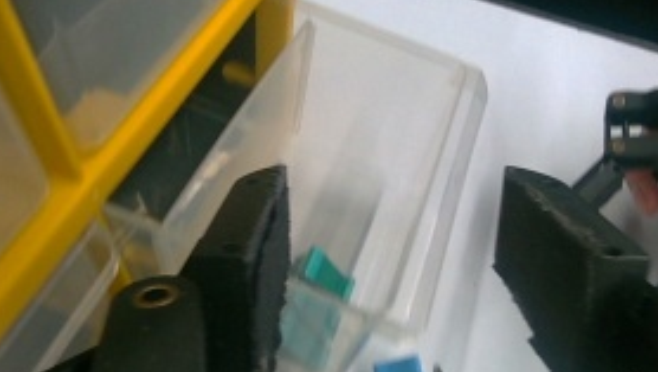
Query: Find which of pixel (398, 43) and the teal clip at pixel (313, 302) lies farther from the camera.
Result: pixel (398, 43)
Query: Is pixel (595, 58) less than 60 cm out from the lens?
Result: yes
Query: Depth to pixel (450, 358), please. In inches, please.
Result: ~9.6 in
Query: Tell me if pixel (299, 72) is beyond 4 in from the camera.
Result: yes
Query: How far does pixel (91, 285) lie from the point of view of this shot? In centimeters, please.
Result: ~14.2 cm
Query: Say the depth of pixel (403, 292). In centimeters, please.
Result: ~14.2 cm
